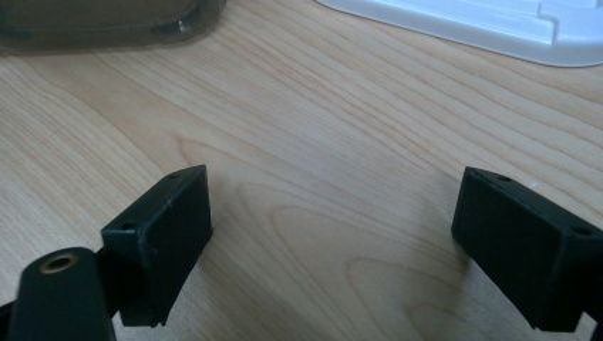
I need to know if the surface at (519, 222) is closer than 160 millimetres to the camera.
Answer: Yep
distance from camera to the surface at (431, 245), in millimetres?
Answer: 98 millimetres, roughly.
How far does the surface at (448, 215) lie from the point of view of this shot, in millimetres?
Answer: The surface at (448, 215) sits about 103 millimetres away.
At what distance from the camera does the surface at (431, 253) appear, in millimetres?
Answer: 97 millimetres, roughly.
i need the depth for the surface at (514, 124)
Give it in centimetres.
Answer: The camera is 12 centimetres from the surface at (514, 124).
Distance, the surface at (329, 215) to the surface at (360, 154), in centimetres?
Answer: Looks like 3 centimetres.
